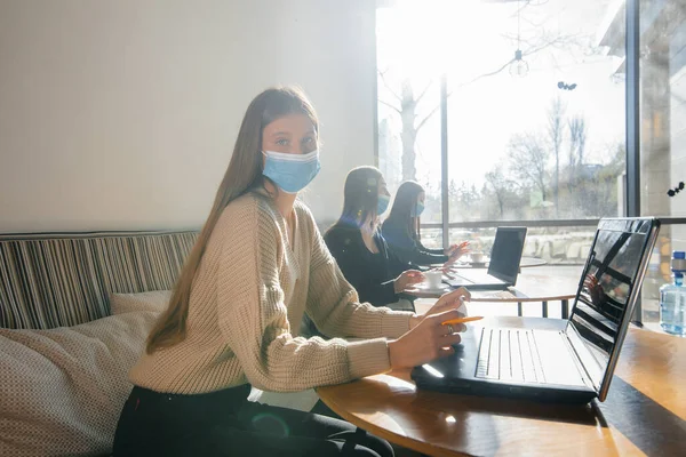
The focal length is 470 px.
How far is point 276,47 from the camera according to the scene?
3002 mm

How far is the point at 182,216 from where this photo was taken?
211 centimetres

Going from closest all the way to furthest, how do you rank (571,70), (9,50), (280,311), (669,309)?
1. (280,311)
2. (9,50)
3. (669,309)
4. (571,70)

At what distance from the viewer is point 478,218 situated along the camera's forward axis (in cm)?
405

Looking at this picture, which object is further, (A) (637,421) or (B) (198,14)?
(B) (198,14)

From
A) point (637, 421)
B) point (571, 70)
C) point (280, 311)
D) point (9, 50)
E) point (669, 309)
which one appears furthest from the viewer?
point (571, 70)

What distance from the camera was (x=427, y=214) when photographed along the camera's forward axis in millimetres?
4148

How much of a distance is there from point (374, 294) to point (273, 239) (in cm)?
133

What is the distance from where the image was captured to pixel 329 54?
3.84 meters

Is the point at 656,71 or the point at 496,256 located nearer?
the point at 496,256

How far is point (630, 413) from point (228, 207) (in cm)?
74

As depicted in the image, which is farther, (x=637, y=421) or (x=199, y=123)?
(x=199, y=123)

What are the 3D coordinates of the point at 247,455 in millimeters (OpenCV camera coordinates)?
(-164, 389, 806)

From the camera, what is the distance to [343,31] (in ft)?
13.1

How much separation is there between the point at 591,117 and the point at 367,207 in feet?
8.25

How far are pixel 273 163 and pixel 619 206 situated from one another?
365cm

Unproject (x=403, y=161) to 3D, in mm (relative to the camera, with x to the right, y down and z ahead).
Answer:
(543, -605, 4250)

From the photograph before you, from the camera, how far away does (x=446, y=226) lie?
13.4ft

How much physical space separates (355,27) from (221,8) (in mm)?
1933

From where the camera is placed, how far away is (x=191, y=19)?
2.18 meters

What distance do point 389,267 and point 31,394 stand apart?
1851 mm

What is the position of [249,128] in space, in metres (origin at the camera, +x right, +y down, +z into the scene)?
(-0.20, -0.22, 1.03)

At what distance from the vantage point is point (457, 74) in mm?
4086
